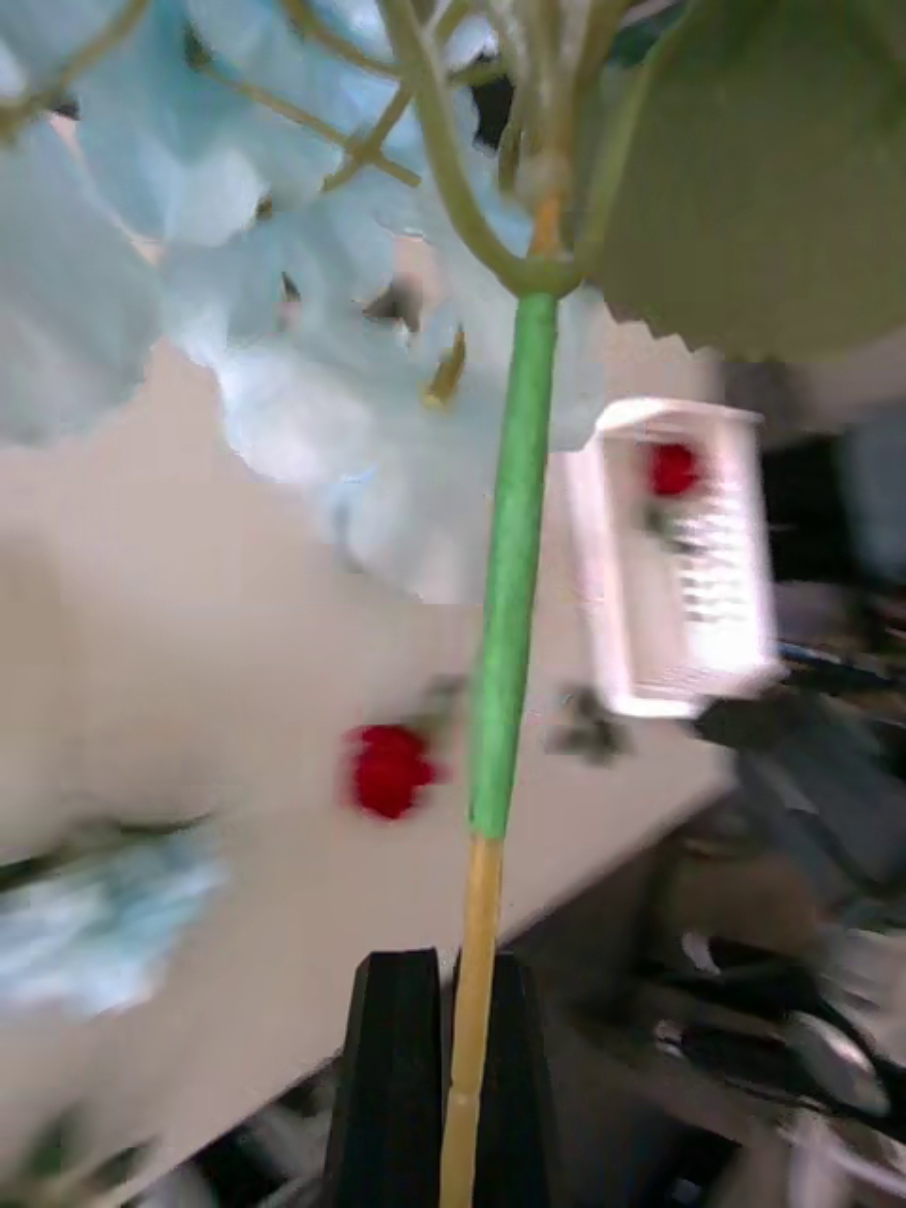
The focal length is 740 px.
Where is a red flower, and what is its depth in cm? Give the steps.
Position in the image: (385, 769)
Edges: (396, 725), (396, 818)
Span in the image = 818 - 725 = 93 px
True span ≈ 7.7 cm
Depth = focal length · true span / span in the image = 740 · 7.7 / 93 = 61.3 cm
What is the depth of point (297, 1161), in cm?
77.1
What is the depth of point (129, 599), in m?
0.512
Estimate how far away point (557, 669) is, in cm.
85.2
